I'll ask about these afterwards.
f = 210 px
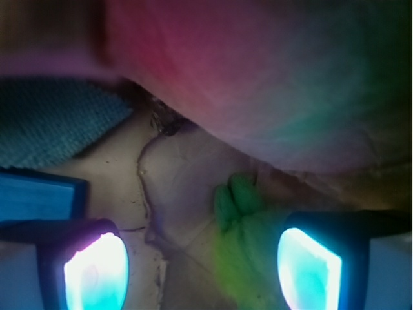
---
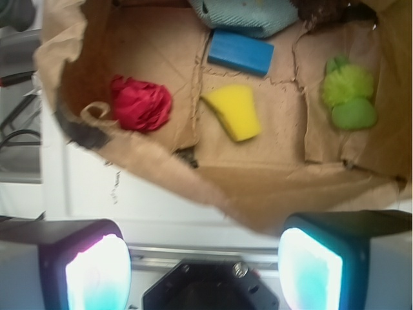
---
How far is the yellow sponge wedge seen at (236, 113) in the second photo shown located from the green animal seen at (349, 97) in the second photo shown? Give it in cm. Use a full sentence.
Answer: A straight line from the yellow sponge wedge seen at (236, 113) in the second photo shown to the green animal seen at (349, 97) in the second photo shown would be 11.0 centimetres long.
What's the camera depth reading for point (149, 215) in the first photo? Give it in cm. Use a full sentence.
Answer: Point (149, 215) in the first photo sits 10.7 centimetres from the camera.
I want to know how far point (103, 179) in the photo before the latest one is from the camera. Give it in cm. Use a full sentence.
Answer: The distance between the lens and point (103, 179) in the photo before the latest one is 10.3 centimetres.
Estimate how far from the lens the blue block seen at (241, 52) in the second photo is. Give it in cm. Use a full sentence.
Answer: The blue block seen at (241, 52) in the second photo appears at a camera distance of 21.1 centimetres.
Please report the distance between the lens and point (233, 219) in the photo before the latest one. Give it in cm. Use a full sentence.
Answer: The range from the camera to point (233, 219) in the photo before the latest one is 10.1 centimetres.
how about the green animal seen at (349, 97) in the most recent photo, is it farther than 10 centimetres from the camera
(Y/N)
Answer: Y
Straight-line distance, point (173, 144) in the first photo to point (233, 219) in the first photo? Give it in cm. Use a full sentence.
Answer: Measured in 3D, the distance from point (173, 144) in the first photo to point (233, 219) in the first photo is 4.6 centimetres.
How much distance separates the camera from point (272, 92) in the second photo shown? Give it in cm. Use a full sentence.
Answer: The distance from the camera to point (272, 92) in the second photo shown is 23.0 centimetres.
